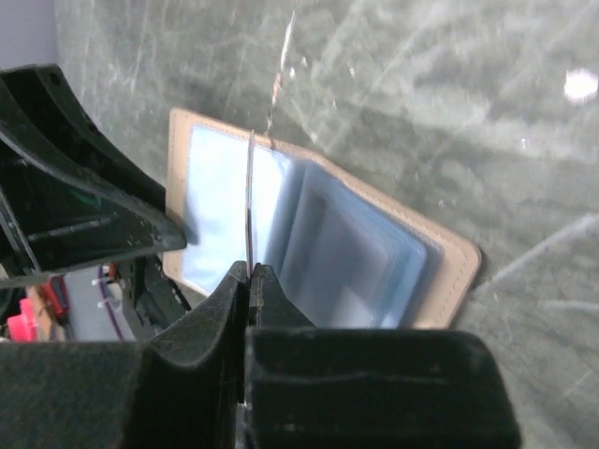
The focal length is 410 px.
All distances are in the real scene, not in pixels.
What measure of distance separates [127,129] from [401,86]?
0.979ft

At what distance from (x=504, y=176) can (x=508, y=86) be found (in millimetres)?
25

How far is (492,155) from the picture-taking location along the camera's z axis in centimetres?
12.3

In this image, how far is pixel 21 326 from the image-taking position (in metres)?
1.22

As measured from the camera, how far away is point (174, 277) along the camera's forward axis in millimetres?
239

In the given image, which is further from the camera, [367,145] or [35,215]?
[35,215]

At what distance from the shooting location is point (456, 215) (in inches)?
5.31

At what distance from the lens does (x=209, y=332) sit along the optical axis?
0.08 meters

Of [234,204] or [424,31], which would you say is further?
[234,204]

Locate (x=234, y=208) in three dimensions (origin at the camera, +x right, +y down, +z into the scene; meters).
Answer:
(-0.032, -0.008, 0.199)

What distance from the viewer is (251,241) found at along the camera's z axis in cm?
20.1

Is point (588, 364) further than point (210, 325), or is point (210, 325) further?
point (588, 364)

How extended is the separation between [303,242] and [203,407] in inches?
5.07

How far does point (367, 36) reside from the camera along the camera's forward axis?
15.0 cm

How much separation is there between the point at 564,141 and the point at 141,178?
7.73 inches

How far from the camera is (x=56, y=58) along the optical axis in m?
0.56

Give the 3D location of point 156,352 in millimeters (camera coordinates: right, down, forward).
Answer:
(-14, 12, 37)

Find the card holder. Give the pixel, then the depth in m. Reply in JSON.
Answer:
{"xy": [353, 253], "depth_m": 0.154}
